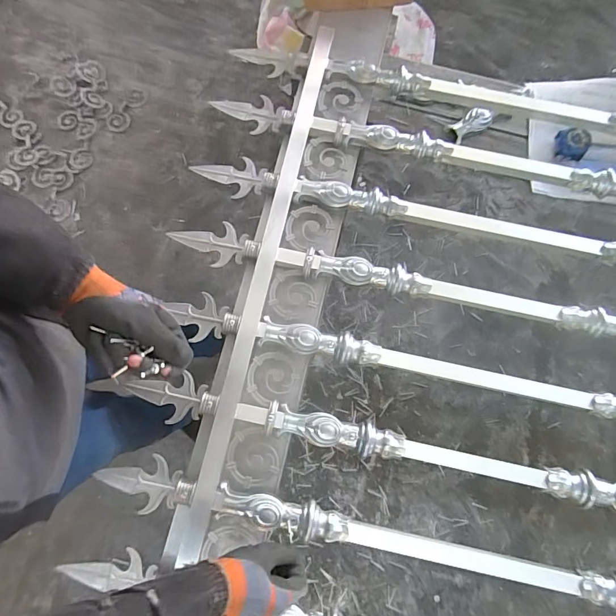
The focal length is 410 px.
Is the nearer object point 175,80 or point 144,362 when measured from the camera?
point 144,362

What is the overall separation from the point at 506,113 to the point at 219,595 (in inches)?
36.92

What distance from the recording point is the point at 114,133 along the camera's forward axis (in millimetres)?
1461

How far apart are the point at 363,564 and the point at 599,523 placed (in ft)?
2.350

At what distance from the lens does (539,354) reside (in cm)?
137.1

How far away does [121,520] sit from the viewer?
1.200 meters

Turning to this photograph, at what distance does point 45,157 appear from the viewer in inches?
56.06

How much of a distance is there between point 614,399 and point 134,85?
1.707 m

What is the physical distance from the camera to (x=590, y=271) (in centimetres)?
135.9

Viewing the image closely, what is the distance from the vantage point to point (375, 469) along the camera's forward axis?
4.100ft

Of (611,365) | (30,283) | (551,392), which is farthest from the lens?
(611,365)

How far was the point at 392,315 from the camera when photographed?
136.1 centimetres

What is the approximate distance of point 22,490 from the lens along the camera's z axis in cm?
40.0

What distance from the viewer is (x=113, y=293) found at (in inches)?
15.91

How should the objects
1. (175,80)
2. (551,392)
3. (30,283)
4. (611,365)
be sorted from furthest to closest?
(175,80) > (611,365) > (551,392) > (30,283)

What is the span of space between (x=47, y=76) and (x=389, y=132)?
1448 mm

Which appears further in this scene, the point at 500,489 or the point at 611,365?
the point at 611,365

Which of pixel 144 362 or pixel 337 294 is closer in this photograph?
pixel 144 362

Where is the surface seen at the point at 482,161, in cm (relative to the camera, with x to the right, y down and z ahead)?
(31.9, -26.7, 74.4)

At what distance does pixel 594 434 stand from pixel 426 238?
81.3 cm

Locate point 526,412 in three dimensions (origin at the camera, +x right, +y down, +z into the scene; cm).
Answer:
(68.6, 32.9, 127.9)

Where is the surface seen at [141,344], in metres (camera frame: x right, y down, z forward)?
(-0.169, 0.037, 0.413)

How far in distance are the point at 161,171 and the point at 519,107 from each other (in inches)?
45.26
